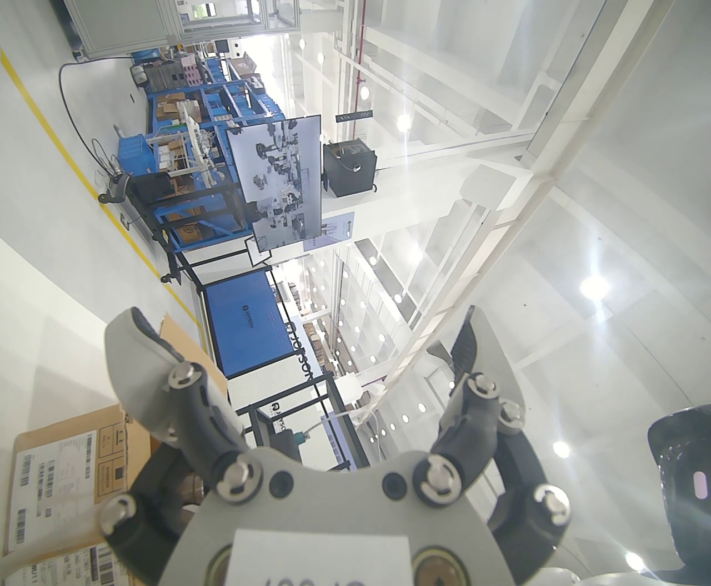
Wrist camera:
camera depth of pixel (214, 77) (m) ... 4.33
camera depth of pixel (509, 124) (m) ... 3.95
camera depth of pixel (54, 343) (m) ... 0.37
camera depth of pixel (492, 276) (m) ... 4.89
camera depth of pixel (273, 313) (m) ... 3.67
